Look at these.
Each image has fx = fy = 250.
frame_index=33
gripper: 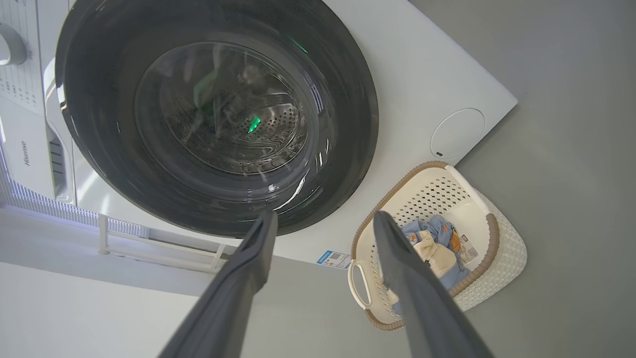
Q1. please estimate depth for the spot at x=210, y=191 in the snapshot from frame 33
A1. 0.467 m

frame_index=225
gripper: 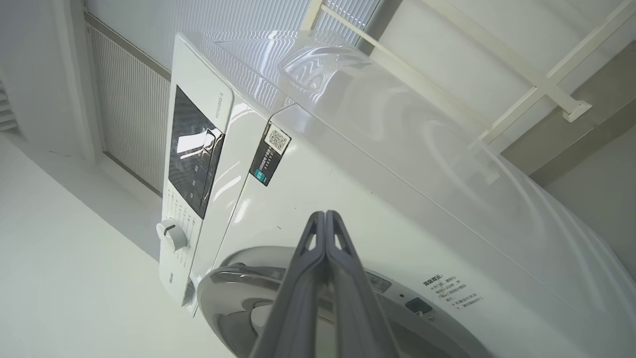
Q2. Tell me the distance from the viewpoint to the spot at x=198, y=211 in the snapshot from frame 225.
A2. 0.320 m

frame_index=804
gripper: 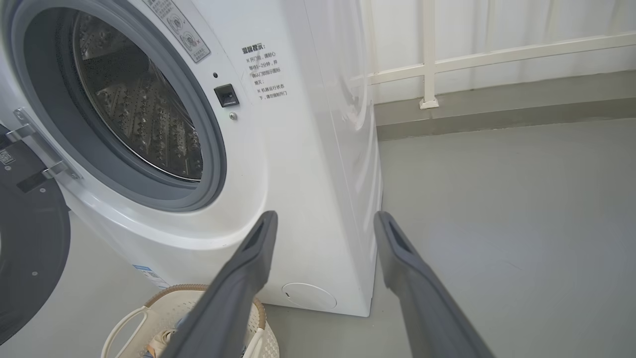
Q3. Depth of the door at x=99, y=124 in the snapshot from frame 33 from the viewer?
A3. 0.340 m

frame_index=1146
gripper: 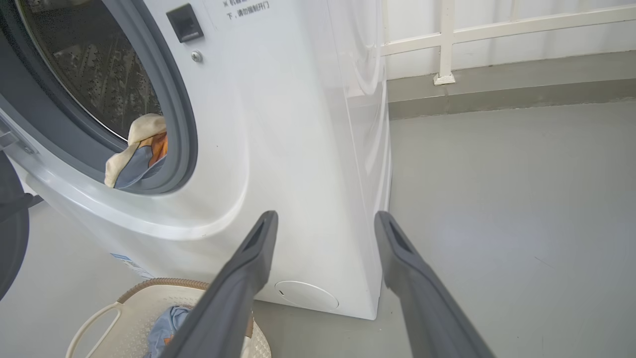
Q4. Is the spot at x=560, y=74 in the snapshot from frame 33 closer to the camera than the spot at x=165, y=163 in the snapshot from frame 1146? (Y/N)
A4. N

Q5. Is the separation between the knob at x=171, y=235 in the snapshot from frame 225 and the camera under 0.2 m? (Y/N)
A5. N

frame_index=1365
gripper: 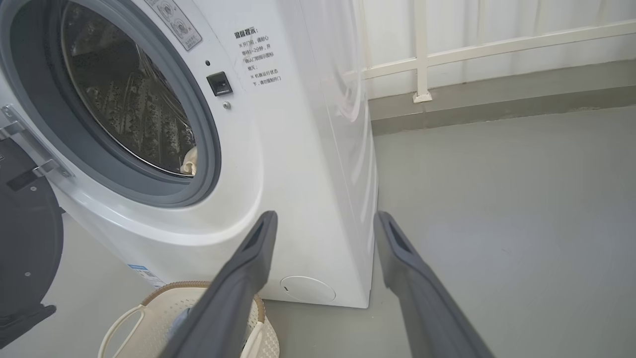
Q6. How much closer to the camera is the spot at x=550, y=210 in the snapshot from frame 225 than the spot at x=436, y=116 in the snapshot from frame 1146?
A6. 0.392 m

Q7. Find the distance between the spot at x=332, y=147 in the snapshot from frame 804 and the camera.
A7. 0.263 m

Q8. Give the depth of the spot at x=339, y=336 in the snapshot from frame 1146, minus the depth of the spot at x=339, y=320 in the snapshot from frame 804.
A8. -0.077 m

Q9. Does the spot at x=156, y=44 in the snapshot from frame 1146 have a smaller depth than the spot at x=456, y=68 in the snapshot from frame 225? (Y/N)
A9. Y

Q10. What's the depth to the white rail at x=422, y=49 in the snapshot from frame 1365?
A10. 0.807 m

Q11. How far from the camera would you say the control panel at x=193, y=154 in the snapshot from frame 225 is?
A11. 0.274 m

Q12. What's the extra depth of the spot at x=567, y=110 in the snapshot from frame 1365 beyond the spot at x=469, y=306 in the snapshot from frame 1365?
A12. 0.339 m

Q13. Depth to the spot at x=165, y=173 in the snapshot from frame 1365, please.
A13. 0.444 m

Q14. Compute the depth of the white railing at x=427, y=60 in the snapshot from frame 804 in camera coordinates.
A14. 0.816 m

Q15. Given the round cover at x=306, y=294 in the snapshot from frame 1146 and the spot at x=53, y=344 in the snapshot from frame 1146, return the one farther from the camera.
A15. The spot at x=53, y=344 in the snapshot from frame 1146

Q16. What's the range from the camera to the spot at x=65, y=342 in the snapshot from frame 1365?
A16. 0.555 m

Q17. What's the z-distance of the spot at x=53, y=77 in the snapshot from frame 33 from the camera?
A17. 0.306 m

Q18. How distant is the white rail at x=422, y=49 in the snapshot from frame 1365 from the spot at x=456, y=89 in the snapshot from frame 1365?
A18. 0.236 m

